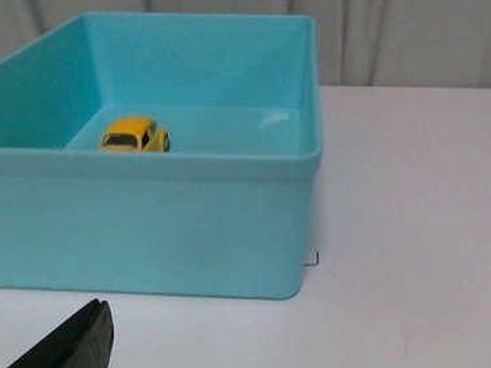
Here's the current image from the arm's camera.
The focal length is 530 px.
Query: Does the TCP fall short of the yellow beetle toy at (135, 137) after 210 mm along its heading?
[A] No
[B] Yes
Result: B
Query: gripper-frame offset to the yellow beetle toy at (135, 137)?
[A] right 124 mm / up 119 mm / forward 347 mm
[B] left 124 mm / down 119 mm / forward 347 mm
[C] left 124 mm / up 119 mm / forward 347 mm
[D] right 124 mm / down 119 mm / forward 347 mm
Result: B
